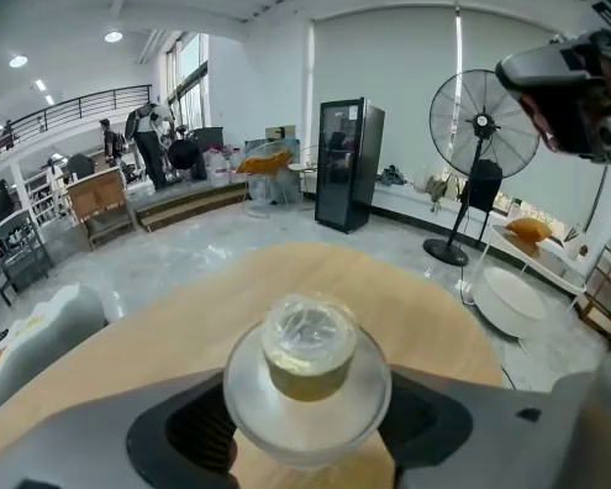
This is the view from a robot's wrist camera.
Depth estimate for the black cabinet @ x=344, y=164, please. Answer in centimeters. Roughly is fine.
approximately 147 centimeters
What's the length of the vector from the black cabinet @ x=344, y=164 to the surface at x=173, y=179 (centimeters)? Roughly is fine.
approximately 340 centimeters
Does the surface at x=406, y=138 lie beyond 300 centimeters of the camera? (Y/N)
N
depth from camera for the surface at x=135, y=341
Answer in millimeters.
approximately 188 millimeters
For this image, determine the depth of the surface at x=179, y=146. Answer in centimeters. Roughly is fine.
approximately 257 centimeters
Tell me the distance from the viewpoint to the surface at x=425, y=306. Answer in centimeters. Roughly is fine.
approximately 25 centimeters
